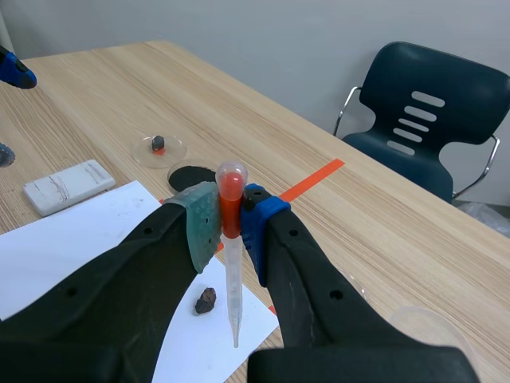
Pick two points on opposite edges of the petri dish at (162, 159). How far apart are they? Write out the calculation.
Actual span ≈ 9.1 cm
Edges: (131, 152), (186, 152)
Span in the image = 186 - 131 = 55 px
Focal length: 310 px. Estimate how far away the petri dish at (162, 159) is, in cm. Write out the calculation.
Depth = focal length * actual span / span in the image = 310 * 9.1 / 55 = 51.3 cm
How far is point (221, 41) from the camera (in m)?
1.140
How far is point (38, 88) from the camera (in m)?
0.620
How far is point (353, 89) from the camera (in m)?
1.111
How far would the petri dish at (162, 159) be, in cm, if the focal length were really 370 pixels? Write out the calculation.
Depth = focal length * actual span / span in the image = 370 * 9.1 / 55 = 61.2 cm
